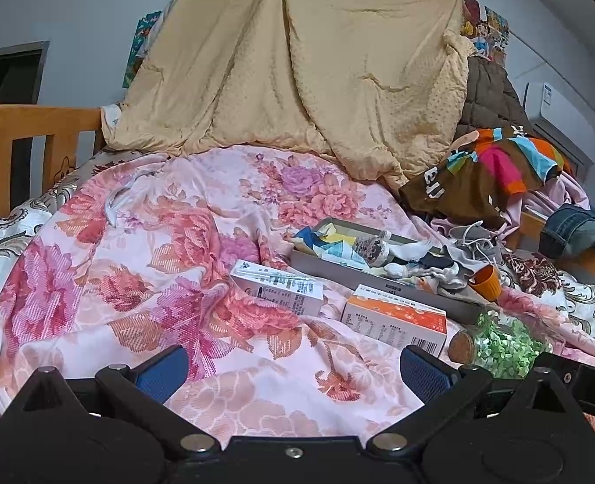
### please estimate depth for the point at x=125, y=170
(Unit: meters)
About 0.451 m.

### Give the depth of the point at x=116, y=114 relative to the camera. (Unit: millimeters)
Looks like 710 mm.

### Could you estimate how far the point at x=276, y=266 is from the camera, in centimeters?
Roughly 48.6 cm.

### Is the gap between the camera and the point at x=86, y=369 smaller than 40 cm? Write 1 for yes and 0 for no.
1

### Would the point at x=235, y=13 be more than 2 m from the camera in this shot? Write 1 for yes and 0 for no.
0

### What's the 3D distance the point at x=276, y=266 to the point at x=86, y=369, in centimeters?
I get 34.8 cm.

